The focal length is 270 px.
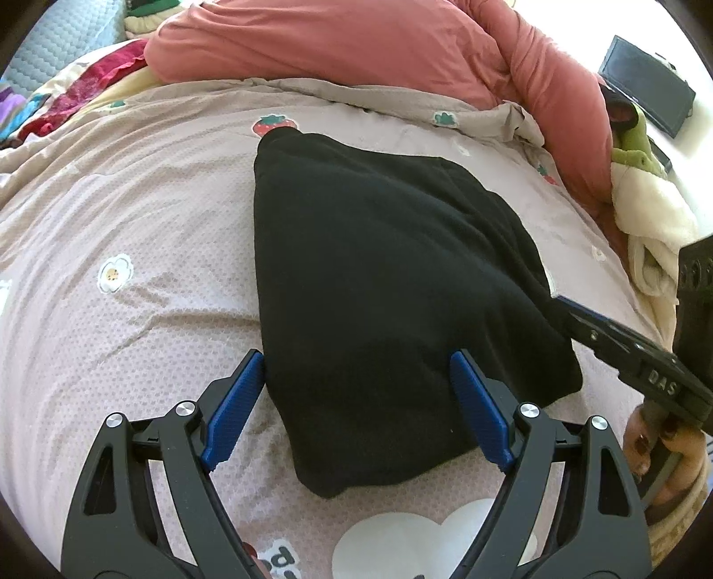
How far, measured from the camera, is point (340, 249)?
130 millimetres

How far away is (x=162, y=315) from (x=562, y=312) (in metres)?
0.246

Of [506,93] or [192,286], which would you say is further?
[506,93]

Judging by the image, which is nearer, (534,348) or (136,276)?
(534,348)

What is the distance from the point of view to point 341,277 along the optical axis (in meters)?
0.121

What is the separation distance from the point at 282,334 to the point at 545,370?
0.145 metres

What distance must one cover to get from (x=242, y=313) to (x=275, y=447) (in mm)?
80

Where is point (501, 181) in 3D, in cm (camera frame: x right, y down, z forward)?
(21.3, -15.0, 34.0)

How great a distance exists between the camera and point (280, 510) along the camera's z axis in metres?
0.096

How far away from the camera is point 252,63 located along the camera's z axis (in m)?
0.314

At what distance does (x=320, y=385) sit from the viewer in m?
0.099

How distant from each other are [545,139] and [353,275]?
548mm

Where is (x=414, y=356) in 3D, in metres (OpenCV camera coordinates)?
(0.024, 0.029, 0.105)

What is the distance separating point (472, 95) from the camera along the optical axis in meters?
0.379

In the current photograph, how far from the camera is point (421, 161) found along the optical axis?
210mm

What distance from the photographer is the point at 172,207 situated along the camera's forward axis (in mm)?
192

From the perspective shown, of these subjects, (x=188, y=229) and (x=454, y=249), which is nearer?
(x=454, y=249)
